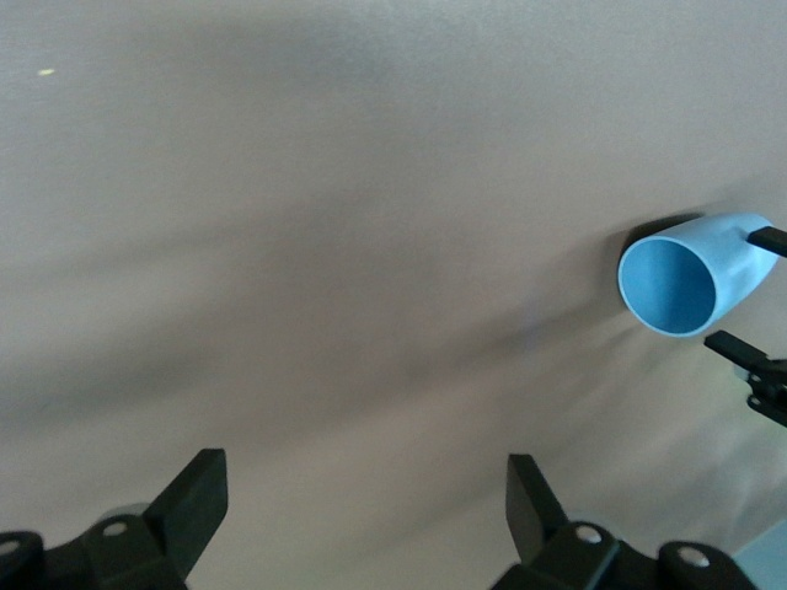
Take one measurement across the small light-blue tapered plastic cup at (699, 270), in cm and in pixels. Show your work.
Actual size ≈ 7.3 cm
Edge pixels: (683, 224), (717, 319)
Size in the image = sqrt((717 - 683)^2 + (319 - 224)^2) = 101 px
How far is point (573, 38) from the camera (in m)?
0.279
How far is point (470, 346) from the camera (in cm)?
34.1
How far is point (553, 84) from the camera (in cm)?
28.5
